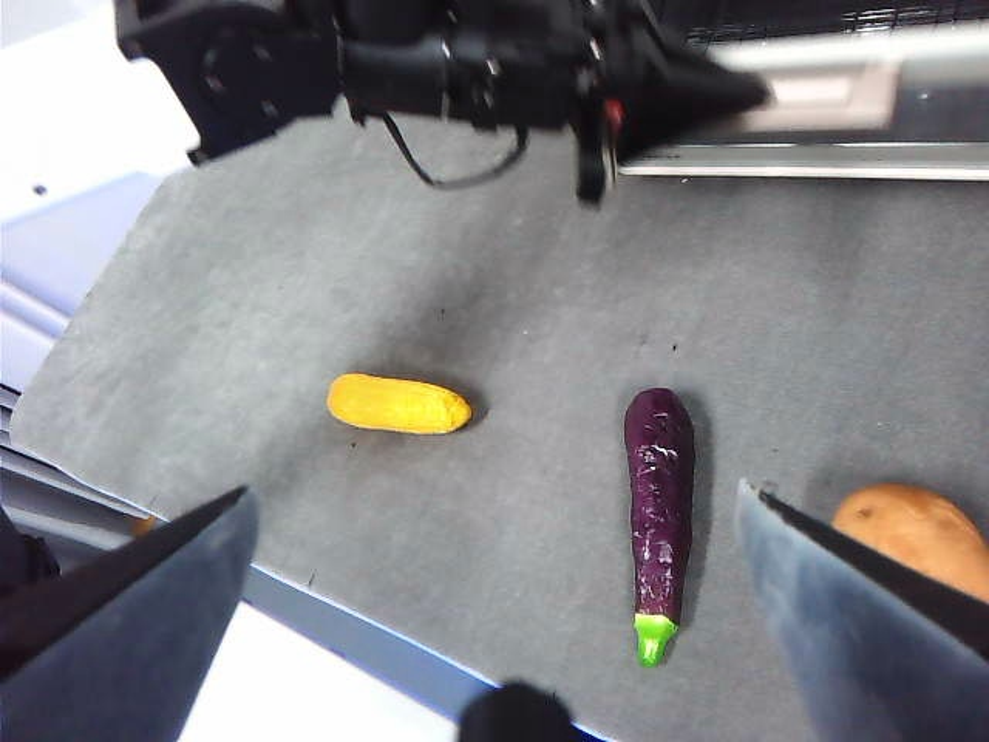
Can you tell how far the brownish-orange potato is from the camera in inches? 13.4 in
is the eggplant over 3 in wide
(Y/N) N
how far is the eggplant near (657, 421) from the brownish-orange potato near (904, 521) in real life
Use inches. 5.7 in
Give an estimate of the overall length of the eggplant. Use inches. 5.9 in
